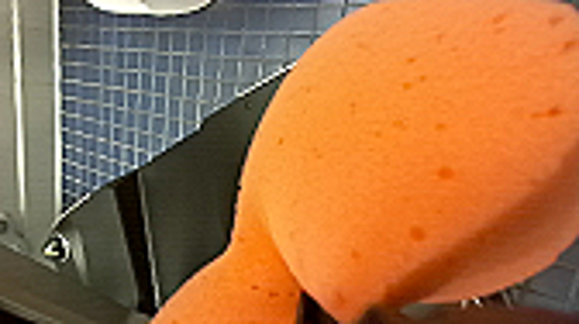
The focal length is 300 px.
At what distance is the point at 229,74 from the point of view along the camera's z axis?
663mm

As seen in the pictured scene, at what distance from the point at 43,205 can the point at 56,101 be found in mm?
330

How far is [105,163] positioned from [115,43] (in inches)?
13.46

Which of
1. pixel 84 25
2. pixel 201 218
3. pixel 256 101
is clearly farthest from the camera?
pixel 84 25

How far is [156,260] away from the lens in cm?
46.5

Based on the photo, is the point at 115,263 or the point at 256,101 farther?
the point at 115,263

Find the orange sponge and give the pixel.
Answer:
[432,146]

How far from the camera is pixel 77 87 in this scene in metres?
0.89

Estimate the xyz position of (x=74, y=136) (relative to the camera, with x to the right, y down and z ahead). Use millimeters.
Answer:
(-646, -89, 933)

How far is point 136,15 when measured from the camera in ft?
2.47

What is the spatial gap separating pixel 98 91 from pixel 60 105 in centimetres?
18.9

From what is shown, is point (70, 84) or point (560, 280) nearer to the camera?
point (560, 280)

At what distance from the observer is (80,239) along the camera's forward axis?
511mm

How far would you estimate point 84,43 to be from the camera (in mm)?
852

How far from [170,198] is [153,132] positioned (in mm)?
394

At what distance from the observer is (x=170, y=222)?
1.481 ft

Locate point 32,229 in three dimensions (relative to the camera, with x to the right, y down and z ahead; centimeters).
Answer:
(-77.9, 20.2, 93.6)

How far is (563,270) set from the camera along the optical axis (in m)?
0.43
